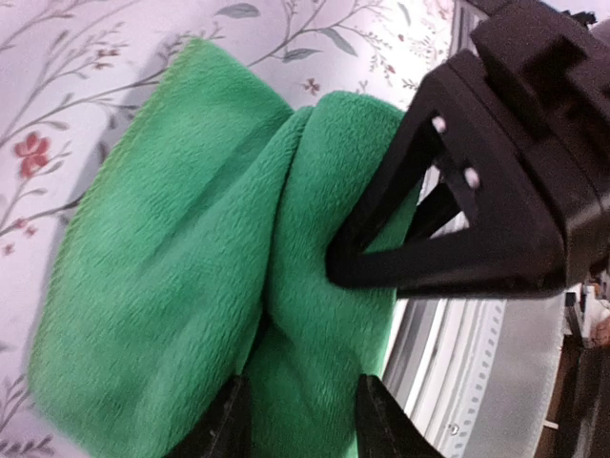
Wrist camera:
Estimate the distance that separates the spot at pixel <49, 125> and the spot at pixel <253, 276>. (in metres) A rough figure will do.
roughly 0.09 metres
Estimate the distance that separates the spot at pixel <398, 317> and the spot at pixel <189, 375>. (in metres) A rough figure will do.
roughly 0.15 metres
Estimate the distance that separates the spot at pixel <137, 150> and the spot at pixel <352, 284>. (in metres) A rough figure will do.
roughly 0.09 metres
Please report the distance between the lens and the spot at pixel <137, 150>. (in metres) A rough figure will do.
roughly 0.10 metres
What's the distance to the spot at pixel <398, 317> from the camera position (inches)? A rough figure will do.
roughly 8 inches
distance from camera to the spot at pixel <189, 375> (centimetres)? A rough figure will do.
roughly 9 centimetres
